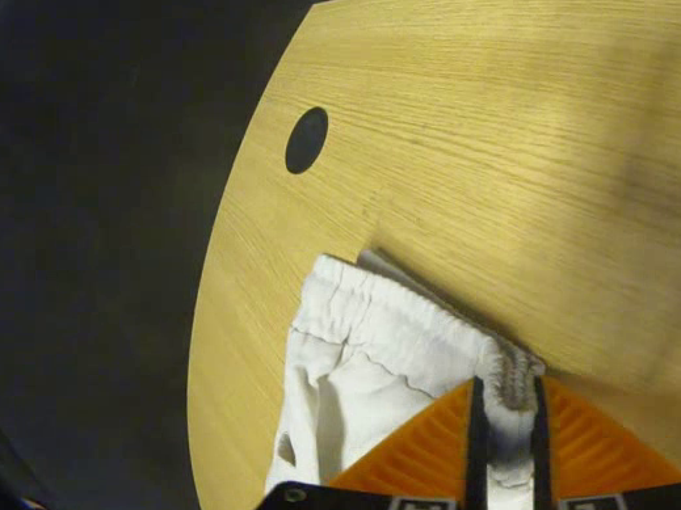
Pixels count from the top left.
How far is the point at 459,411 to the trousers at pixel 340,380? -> About 3.6 inches
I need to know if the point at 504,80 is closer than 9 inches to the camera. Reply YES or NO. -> YES
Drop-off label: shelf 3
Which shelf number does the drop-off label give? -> The label gives shelf 3.
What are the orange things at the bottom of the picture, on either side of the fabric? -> The gripper's fingers
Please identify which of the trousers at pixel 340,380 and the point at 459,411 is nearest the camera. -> The point at 459,411
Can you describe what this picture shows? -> A gripper with orange fingers is holding a white garment with an elastic waistband on a light wooden table with a curved edge.
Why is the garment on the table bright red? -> The garment isn't red; it is white.
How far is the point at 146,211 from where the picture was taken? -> About 15.9 inches
